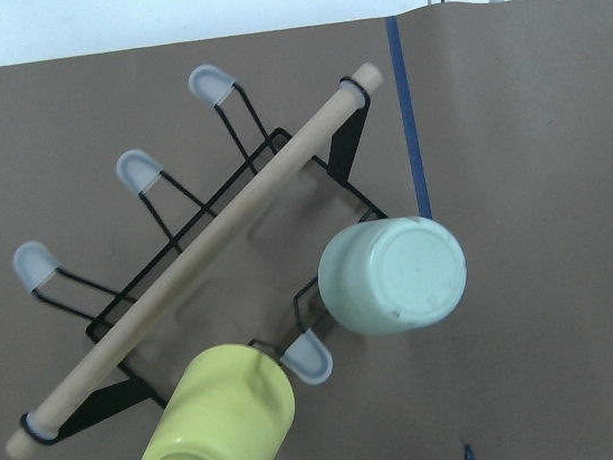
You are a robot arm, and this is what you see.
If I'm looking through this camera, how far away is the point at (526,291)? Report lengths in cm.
39.3
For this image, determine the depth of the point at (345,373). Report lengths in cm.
38.5
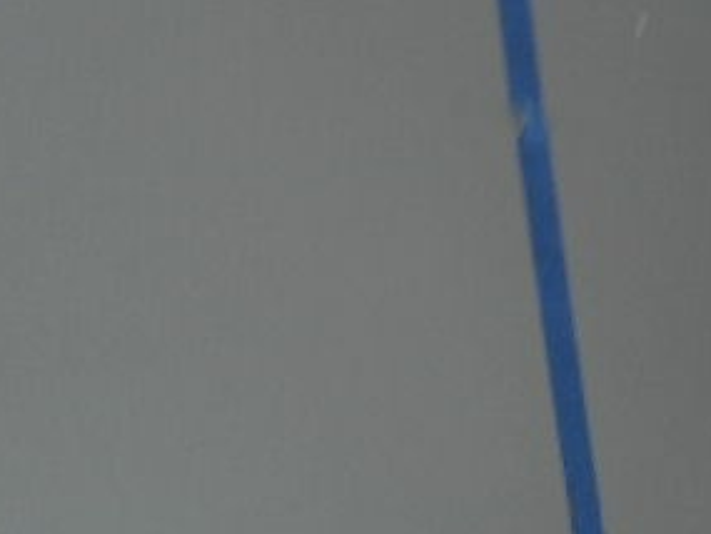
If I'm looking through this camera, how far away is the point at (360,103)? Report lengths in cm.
35.2
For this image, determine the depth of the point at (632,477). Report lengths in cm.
35.1
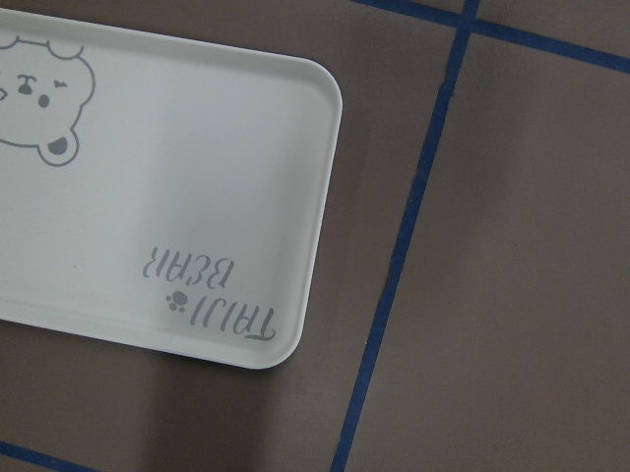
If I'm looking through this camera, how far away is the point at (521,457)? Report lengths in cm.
33.3
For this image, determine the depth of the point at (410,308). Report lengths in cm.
33.2
